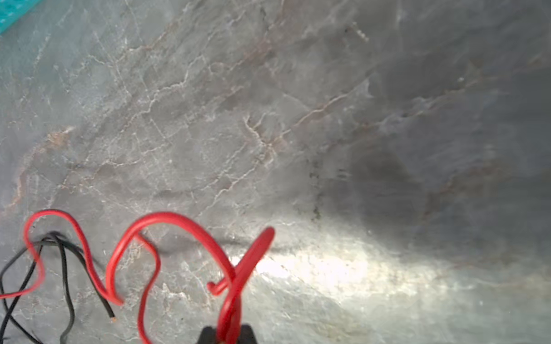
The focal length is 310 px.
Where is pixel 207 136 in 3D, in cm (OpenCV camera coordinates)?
(-3.2, -1.6, 14.2)

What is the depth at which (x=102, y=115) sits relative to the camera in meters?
0.17

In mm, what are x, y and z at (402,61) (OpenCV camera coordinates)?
(40, -34, 107)

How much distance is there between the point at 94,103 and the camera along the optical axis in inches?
6.56

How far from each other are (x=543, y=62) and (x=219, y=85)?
104mm

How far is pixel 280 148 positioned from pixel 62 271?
0.21 metres

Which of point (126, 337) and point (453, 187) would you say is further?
point (126, 337)

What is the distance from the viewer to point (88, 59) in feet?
0.53

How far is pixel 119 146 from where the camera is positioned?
0.17 metres

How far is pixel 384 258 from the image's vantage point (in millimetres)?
125

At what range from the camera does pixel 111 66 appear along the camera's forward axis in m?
0.15

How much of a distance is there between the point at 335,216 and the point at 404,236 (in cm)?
2.4

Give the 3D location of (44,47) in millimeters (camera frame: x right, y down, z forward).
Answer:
(-148, -75, 173)

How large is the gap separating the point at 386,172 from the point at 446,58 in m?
0.04

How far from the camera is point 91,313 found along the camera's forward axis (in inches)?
8.69

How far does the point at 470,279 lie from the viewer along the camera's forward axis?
11.6 cm

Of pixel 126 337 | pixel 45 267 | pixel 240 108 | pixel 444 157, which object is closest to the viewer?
pixel 444 157

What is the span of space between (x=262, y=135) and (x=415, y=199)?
0.198ft

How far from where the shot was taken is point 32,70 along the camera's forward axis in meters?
0.18

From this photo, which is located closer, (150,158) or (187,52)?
(187,52)

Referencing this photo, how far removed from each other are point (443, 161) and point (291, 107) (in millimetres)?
54

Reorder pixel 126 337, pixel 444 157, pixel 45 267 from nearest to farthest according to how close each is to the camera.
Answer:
pixel 444 157 → pixel 126 337 → pixel 45 267

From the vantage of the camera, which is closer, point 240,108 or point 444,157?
point 444,157
